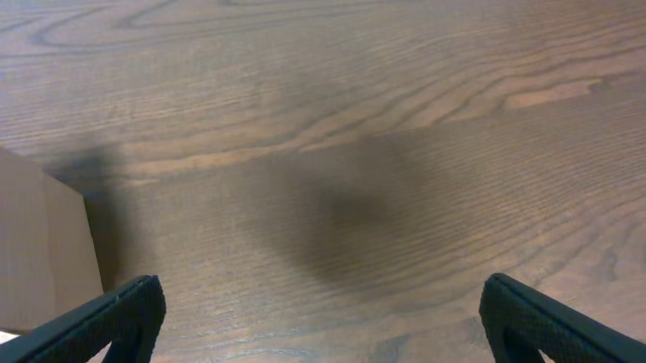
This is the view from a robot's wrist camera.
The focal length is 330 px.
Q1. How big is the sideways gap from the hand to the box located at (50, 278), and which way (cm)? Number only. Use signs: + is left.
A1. 17.6

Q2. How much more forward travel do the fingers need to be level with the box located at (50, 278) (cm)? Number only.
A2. 9.3

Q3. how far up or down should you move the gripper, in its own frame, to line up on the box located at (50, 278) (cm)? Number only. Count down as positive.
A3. 7.6

